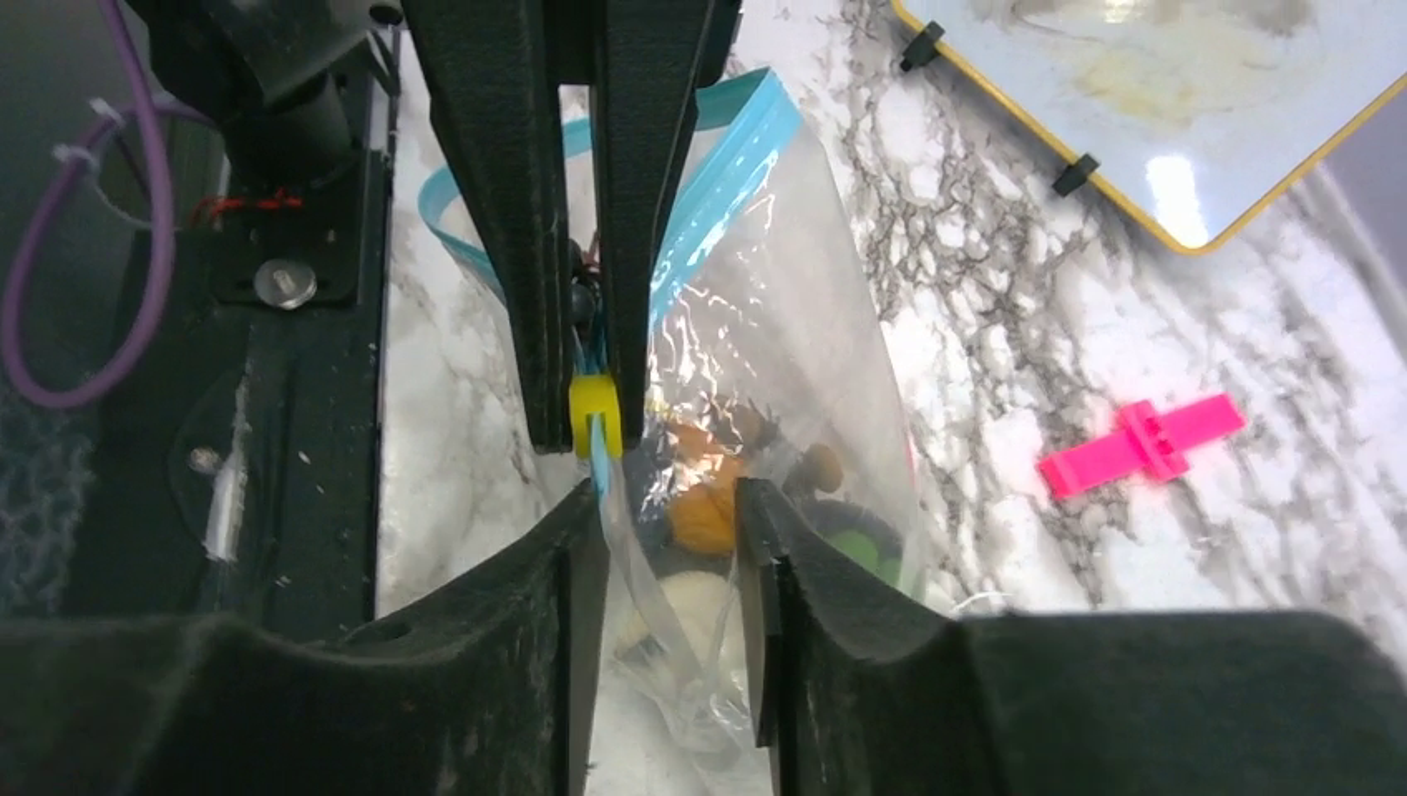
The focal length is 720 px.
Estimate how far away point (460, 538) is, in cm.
35.1
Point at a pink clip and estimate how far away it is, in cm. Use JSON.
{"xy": [1150, 440], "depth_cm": 43.5}
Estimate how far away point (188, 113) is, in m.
0.409
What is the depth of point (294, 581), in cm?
32.9
